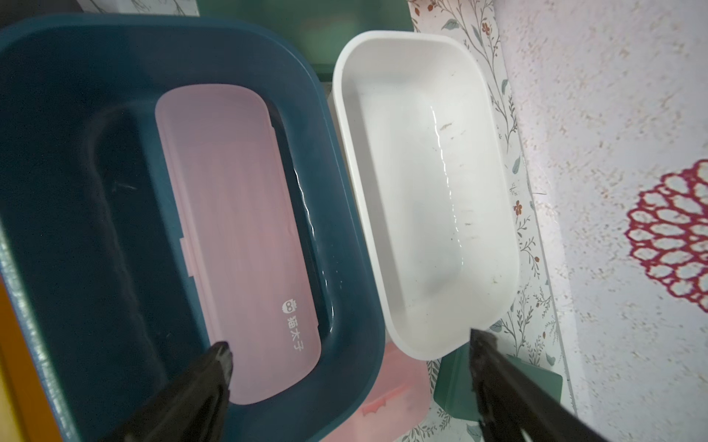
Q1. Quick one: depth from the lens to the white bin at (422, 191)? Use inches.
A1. 11.1 inches.

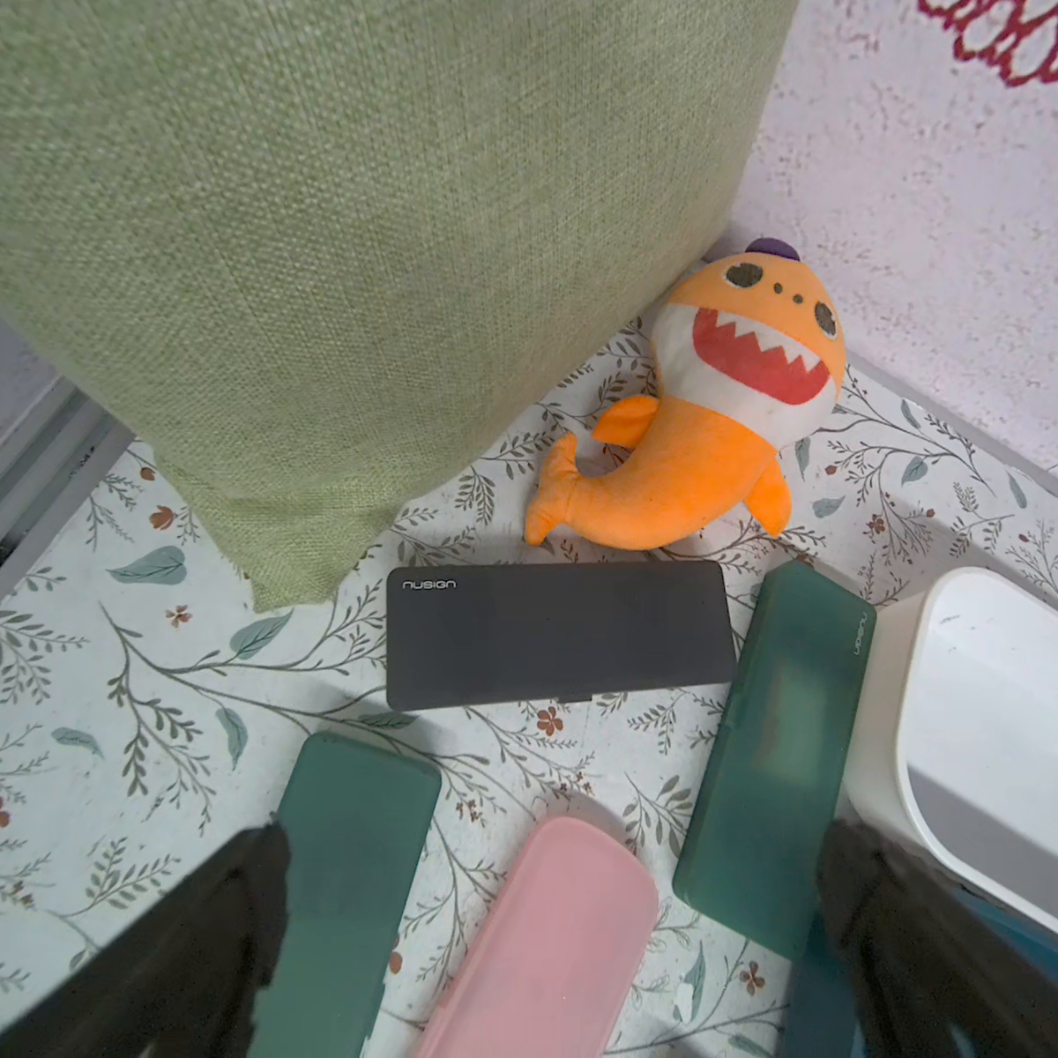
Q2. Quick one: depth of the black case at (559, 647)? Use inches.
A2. 12.4 inches.

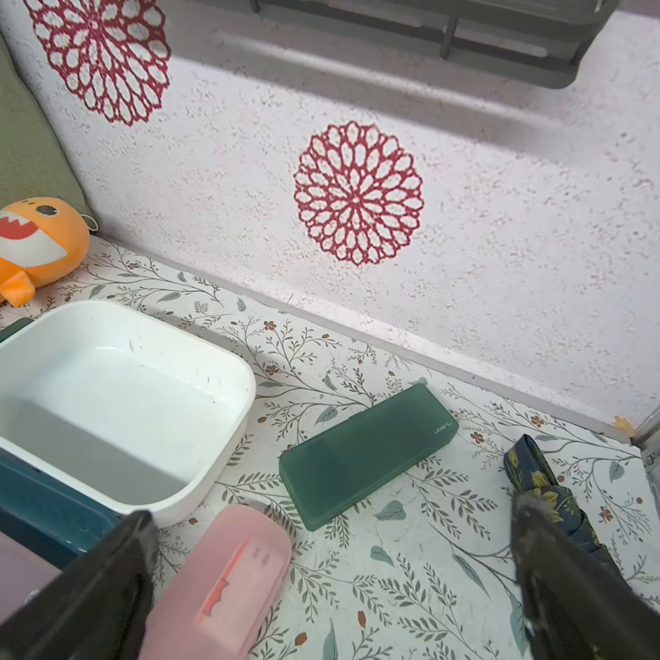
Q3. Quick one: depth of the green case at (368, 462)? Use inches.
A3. 14.8 inches.

